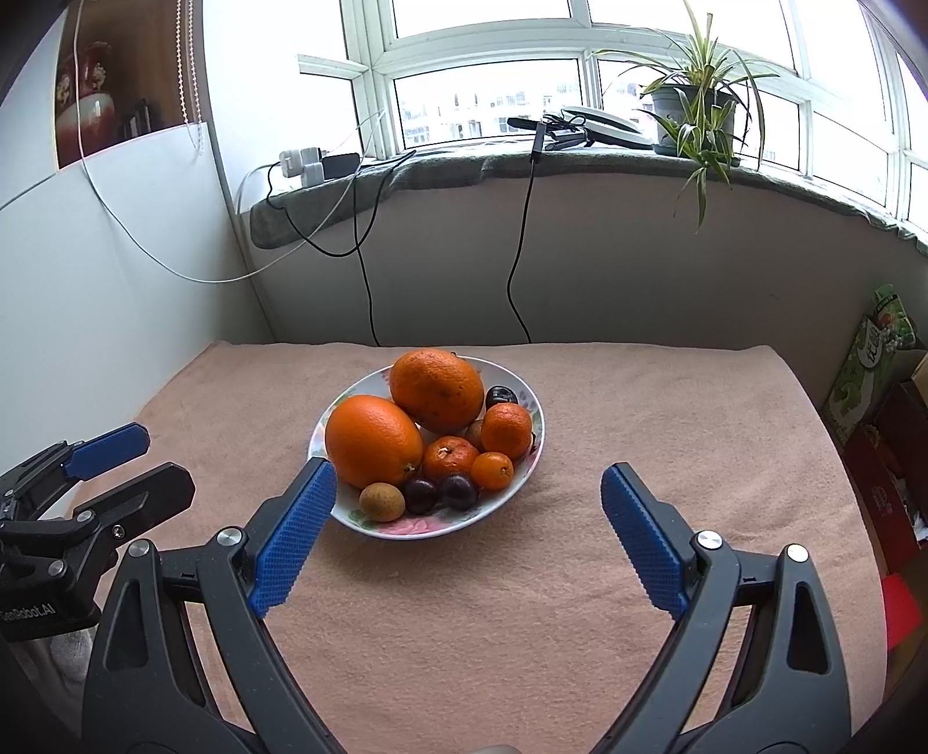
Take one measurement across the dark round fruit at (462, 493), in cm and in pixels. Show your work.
True size ≈ 2.3 cm
Edges: (441, 483), (476, 500)
Size in pixels = √((476 - 441)² + (500 - 483)²) = 39 px
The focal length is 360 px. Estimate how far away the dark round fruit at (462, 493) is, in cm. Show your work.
Depth = focal length · true size / size in pixels = 360 · 2.3 / 39 = 21.2 cm
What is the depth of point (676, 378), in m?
0.303
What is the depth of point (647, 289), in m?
0.449
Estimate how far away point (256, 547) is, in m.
0.065
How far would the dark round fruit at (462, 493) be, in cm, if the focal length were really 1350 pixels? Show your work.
Depth = focal length · true size / size in pixels = 1350 · 2.3 / 39 = 79.6 cm
